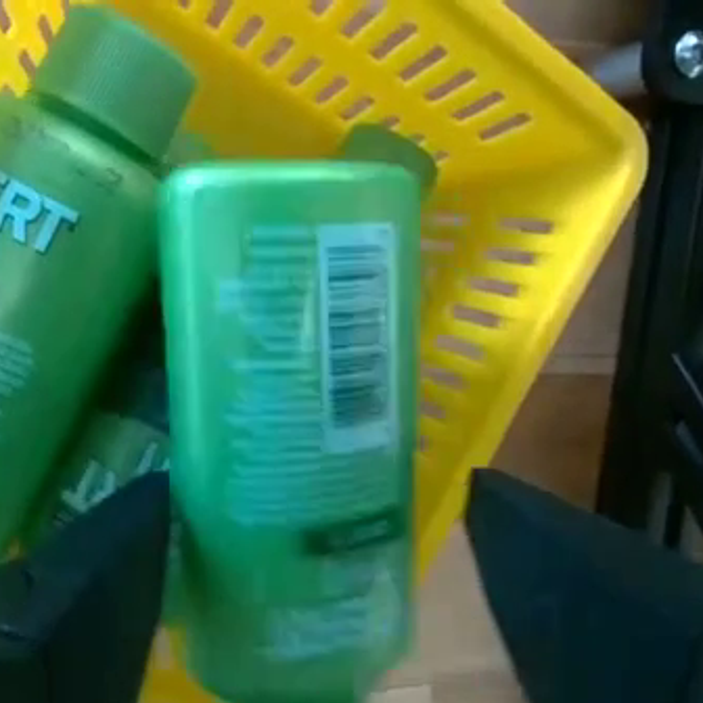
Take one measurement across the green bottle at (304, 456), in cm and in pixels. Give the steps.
Real span: about 3.5 cm
Opposite edges: (170, 456), (411, 456)
Span in the image = 411 - 170 = 241 px
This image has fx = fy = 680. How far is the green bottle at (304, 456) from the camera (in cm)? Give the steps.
Depth = focal length * real span / span in the image = 680 * 3.5 / 241 = 9.9 cm
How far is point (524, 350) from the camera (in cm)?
12.7
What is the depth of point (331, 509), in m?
0.095
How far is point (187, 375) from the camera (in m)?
0.094
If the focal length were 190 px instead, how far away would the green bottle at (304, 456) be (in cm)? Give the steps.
Depth = focal length * real span / span in the image = 190 * 3.5 / 241 = 2.8 cm
